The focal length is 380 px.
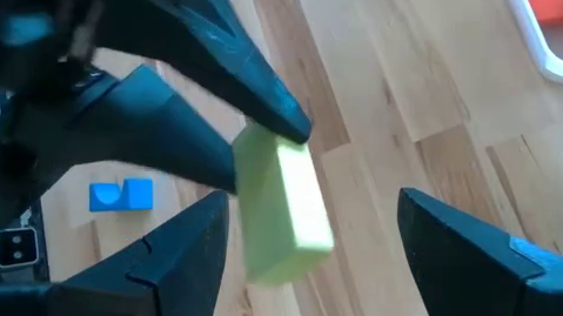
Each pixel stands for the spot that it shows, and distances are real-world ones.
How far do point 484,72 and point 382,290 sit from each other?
0.594 ft

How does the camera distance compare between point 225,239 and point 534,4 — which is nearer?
point 225,239

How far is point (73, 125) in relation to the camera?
0.14 metres

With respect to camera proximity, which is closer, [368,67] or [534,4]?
[534,4]

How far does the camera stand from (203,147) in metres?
0.15

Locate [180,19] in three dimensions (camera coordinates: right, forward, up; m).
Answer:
(-0.031, 0.115, 0.043)

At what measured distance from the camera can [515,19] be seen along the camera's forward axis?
26.9cm

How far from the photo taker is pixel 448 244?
3.15 inches

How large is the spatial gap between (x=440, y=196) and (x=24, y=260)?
0.46 meters

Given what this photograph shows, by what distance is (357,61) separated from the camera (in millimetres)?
318

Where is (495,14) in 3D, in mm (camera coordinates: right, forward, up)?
(158, 275, 106)

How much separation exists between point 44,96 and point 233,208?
0.24 m

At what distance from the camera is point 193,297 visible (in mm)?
77

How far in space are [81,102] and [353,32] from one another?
0.24 metres

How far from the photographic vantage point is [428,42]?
0.965 ft

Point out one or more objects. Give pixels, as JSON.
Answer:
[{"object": "held block", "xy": [280, 215]}]

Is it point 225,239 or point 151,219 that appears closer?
point 225,239

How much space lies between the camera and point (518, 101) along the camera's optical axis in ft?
0.87
